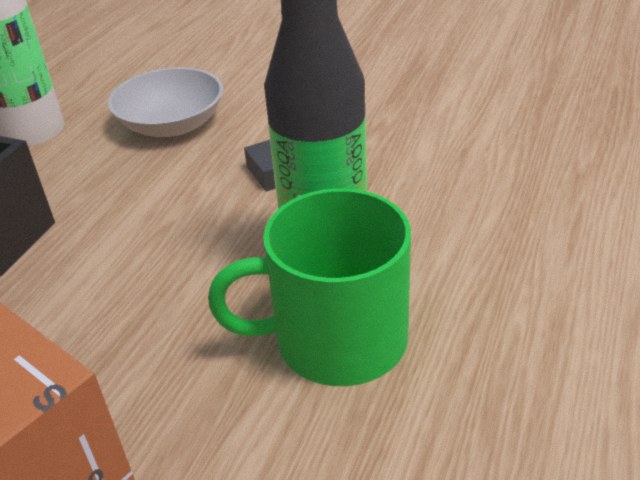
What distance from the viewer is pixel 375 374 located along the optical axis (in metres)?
0.445

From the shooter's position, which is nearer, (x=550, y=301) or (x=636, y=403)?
(x=636, y=403)

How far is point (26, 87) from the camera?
64.4 cm

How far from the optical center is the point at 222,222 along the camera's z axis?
57.3cm

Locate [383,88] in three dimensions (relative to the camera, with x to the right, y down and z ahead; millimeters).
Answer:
(61, -145, 719)

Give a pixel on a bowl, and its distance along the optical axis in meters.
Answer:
(166, 101), 0.710 meters

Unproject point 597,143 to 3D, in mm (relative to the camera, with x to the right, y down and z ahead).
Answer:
(231, -80, 626)

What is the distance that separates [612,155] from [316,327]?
331mm

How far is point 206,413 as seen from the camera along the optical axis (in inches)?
17.14

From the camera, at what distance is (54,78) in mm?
774

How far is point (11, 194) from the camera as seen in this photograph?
0.533m

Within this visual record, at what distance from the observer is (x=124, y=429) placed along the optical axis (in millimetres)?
430

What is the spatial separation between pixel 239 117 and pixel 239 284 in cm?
22.6

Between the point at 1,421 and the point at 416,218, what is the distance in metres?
0.399

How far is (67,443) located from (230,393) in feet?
0.760

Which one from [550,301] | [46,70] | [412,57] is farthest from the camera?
[412,57]

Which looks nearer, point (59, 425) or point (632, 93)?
point (59, 425)

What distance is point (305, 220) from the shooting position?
18.09 inches
